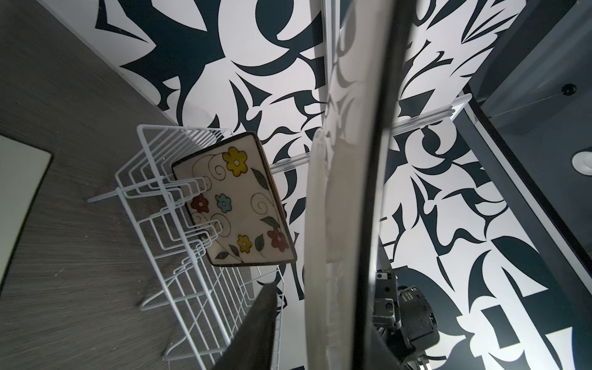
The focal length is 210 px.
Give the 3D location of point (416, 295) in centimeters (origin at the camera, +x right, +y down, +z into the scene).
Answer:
(16.8, 16.5, 30.8)

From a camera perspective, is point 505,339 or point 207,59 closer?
point 207,59

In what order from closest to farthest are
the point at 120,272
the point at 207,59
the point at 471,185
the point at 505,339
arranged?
the point at 120,272 → the point at 207,59 → the point at 505,339 → the point at 471,185

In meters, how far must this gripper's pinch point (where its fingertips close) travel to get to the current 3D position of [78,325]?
0.278

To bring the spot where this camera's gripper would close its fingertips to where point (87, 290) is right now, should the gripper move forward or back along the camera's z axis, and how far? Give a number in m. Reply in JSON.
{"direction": "forward", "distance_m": 0.136}

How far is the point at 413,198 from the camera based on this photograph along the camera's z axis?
773 mm

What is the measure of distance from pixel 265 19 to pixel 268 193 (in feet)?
1.050

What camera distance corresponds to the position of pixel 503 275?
65.1cm

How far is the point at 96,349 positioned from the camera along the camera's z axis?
0.224 meters

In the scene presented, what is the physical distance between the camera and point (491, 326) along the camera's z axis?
61.4cm

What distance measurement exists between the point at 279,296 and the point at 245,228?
1.493 feet

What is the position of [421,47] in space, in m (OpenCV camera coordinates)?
(0.316, -0.325, 0.553)

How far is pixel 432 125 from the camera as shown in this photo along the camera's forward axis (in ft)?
2.842

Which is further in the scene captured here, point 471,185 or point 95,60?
point 471,185

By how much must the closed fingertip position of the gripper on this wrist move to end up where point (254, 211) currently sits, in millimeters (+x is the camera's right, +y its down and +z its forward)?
(-83, 4, 261)

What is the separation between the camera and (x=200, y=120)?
55.9cm

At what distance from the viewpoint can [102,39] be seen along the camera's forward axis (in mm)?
348

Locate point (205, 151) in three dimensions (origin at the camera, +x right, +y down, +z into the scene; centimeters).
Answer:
(-16.6, -4.1, 35.0)

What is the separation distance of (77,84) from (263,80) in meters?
0.333

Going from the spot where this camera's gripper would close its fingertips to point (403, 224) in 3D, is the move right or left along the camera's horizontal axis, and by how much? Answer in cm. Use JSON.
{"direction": "right", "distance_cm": 36.0}

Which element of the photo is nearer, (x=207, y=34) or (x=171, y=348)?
(x=171, y=348)

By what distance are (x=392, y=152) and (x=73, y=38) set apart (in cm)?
89.5

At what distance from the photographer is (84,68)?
301 millimetres

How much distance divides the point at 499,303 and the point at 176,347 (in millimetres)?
859

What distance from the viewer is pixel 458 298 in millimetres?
649

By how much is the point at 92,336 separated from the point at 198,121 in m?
0.456

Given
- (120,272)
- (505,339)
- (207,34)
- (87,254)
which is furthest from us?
(505,339)
